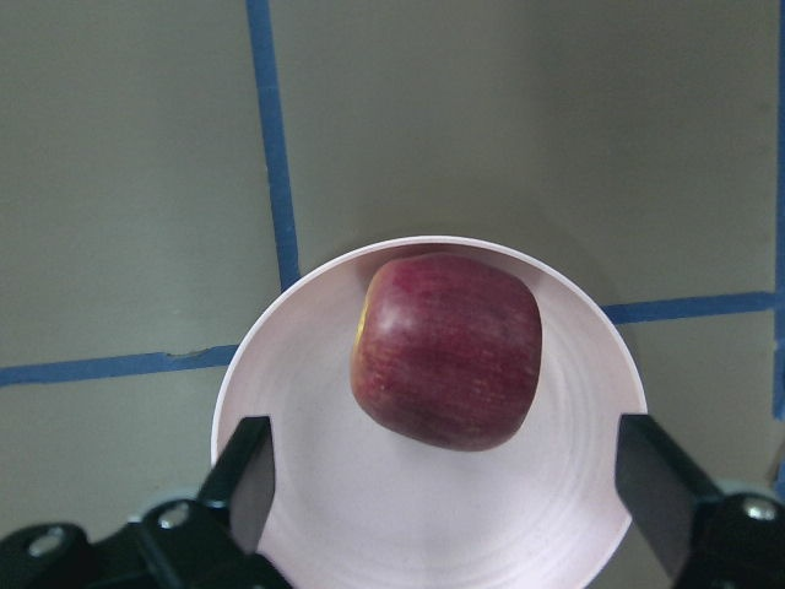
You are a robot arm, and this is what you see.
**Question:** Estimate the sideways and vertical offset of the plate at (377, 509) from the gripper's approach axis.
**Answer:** left by 1.0 inches / down by 3.7 inches

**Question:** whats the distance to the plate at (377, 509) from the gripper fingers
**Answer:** 5.8 inches

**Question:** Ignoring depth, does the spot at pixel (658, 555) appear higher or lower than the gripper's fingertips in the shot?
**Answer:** lower

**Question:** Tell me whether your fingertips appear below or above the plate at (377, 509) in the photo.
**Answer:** above

